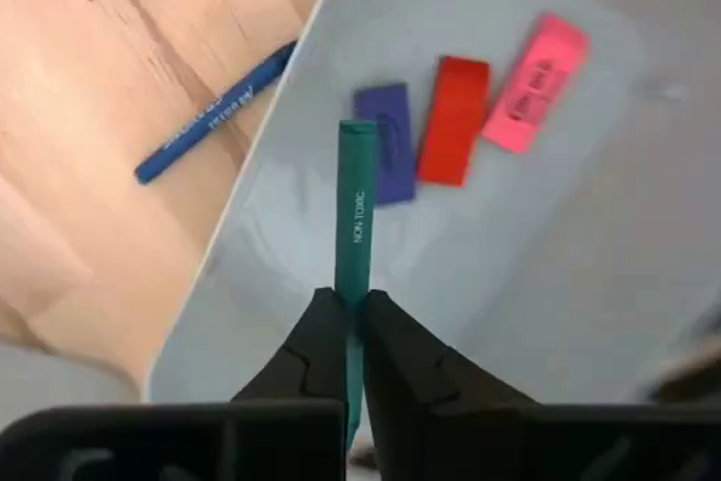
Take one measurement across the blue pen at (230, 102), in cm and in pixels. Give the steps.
Real size ≈ 8.2 cm
Endpoints: (137, 180), (294, 49)
Size in pixels = √((294 − 137)² + (180 − 49)²) = 204 px
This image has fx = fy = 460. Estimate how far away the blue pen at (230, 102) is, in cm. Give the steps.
Distance from the camera = focal length × real size / size in pixels = 460 × 8.2 / 204 = 18.5 cm
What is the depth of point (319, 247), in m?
0.204
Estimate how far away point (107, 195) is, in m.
0.195
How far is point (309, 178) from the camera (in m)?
0.193
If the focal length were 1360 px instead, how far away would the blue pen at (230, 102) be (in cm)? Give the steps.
Distance from the camera = focal length × real size / size in pixels = 1360 × 8.2 / 204 = 54.7 cm
